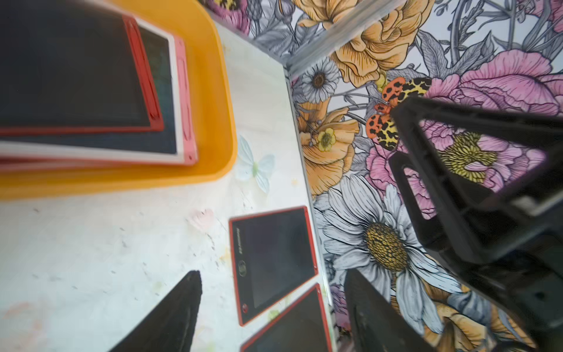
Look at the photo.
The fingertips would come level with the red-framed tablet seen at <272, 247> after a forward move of 21 cm.
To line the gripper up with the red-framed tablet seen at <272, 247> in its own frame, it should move 1 cm left and 20 cm down.
